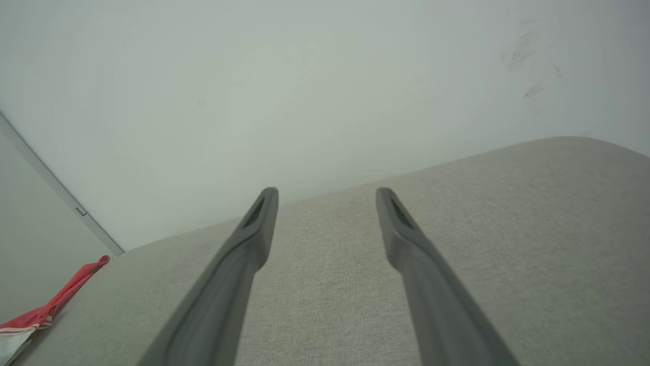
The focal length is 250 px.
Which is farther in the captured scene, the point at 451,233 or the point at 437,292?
the point at 451,233

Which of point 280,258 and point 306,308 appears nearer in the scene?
point 306,308

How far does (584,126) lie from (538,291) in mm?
597

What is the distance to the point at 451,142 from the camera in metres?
0.610

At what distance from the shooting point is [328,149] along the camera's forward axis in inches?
25.92

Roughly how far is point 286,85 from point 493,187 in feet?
1.573

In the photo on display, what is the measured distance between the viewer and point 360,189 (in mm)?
476

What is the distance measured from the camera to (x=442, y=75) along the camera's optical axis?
548mm

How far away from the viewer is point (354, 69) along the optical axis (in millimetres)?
566

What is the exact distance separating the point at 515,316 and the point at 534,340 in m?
0.021

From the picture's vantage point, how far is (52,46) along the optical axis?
0.621 metres

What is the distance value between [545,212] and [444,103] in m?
0.372

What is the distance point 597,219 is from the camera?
240 millimetres

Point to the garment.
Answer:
(45,310)

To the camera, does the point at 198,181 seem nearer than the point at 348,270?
No

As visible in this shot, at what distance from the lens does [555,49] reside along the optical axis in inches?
19.51

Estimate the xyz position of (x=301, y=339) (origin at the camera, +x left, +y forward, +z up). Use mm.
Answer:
(21, 239, -157)

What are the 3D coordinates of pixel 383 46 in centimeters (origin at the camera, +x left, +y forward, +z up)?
(-13.0, 53.8, 29.0)
